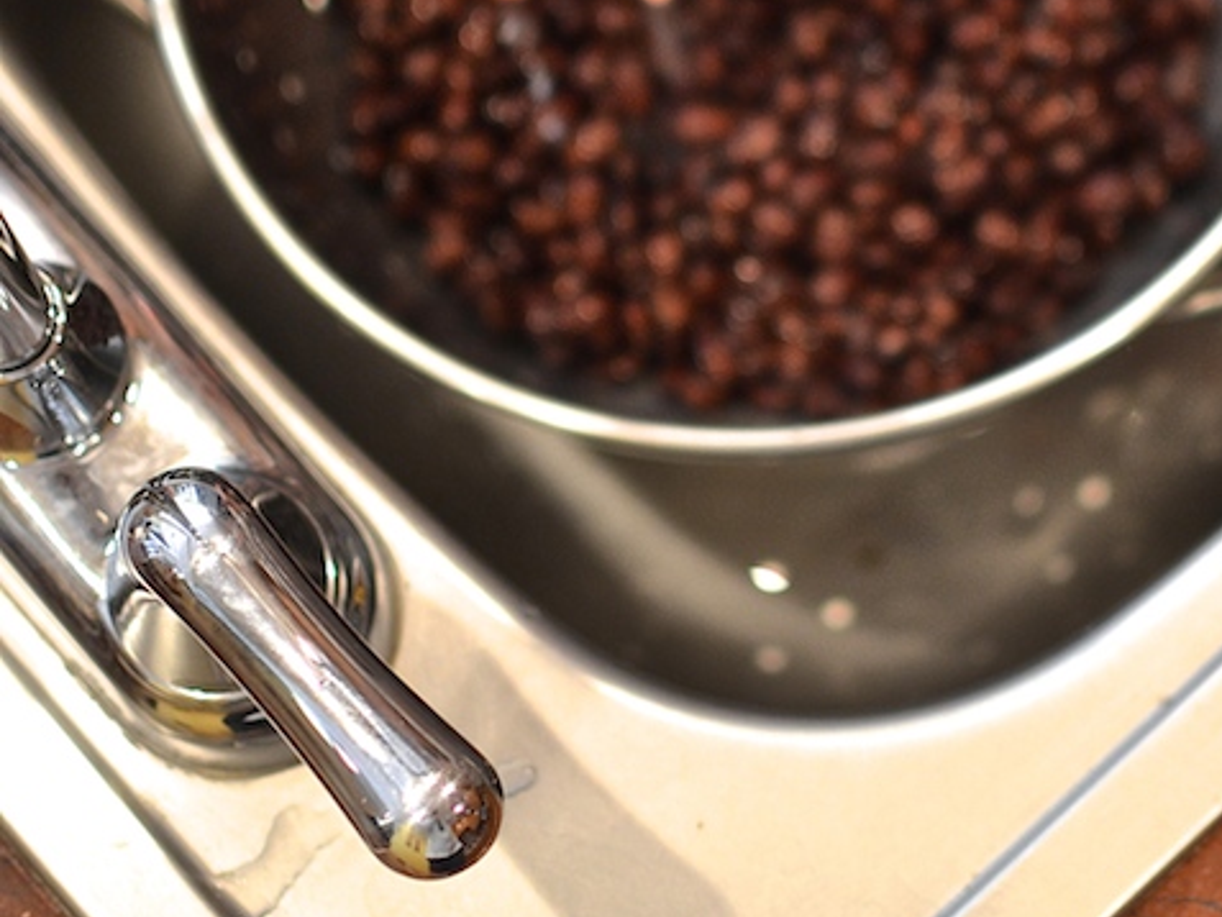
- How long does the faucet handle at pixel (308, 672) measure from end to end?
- about 8.5 centimeters
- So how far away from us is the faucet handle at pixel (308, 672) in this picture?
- about 61.3 centimeters
